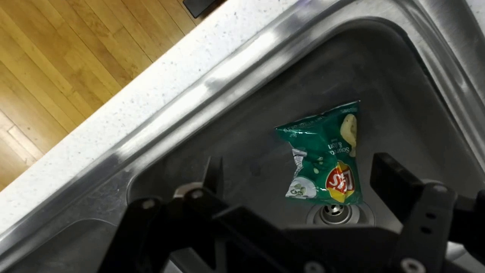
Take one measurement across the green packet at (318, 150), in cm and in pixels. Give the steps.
Actual size: about 11.6 cm
Endpoints: (317, 114), (320, 202)
Size in the image = sqrt((320 - 317)^2 + (202 - 114)^2) = 88 px
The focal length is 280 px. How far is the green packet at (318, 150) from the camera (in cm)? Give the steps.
Distance from the camera = focal length * actual size / size in the image = 280 * 11.6 / 88 = 36.9 cm
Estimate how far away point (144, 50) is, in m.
1.121
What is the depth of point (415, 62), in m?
0.266
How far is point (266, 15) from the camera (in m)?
0.254
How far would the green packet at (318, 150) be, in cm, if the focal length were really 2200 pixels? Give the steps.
Distance from the camera = focal length * actual size / size in the image = 2200 * 11.6 / 88 = 290.0 cm
